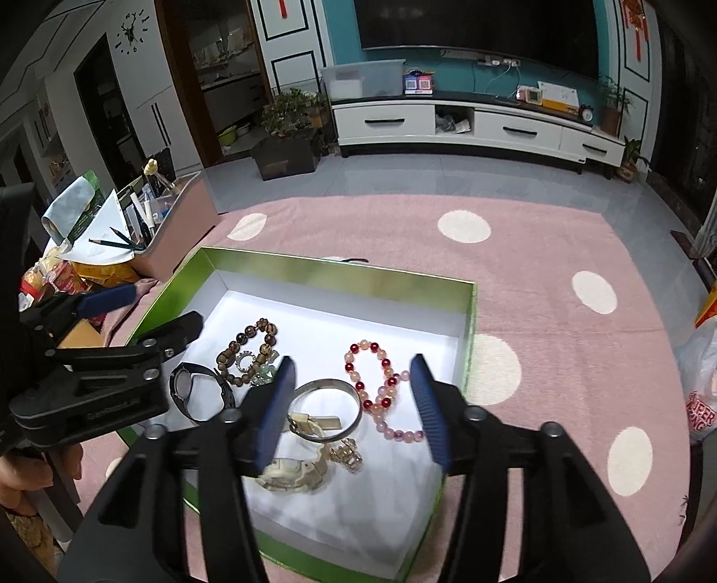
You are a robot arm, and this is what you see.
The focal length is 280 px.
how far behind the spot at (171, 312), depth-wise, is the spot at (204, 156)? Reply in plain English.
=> 187.5 centimetres.
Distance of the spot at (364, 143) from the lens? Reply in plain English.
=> 154.2 centimetres, roughly.
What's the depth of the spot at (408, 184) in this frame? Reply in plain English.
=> It's 133.0 centimetres away.
